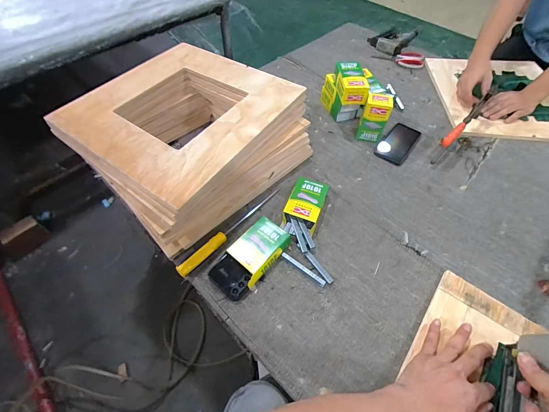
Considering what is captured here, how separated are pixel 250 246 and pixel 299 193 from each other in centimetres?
16.9

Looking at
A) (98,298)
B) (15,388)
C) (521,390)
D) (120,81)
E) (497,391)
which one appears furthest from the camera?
(98,298)

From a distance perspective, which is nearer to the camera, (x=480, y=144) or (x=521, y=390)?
(x=521, y=390)

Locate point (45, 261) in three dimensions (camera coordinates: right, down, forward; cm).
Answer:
(-89.7, 21.8, 113.1)

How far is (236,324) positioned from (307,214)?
0.839ft

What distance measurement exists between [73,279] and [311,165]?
100.1 cm

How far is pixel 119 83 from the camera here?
0.68 metres

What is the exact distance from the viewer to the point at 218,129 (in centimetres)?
59.2

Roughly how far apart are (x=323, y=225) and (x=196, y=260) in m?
0.28

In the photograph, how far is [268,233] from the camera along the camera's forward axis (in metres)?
0.59

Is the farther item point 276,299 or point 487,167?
point 487,167

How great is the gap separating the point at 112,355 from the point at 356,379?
2.741 feet

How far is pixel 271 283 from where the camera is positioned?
1.824 feet

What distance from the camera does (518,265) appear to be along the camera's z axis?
0.58 meters

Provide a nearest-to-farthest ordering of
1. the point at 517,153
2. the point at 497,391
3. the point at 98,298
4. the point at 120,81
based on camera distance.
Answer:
1. the point at 497,391
2. the point at 120,81
3. the point at 517,153
4. the point at 98,298

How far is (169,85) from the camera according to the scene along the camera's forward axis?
2.340ft

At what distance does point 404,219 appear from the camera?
0.64 m

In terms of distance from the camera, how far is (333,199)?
671 mm

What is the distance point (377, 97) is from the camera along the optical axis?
716mm

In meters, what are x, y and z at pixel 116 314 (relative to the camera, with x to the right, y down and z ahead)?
(-0.601, 0.410, 1.101)

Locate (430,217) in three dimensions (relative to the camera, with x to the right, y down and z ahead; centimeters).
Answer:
(35.5, 2.6, 64.7)

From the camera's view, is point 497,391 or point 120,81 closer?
point 497,391

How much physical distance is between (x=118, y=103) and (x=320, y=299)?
595 millimetres
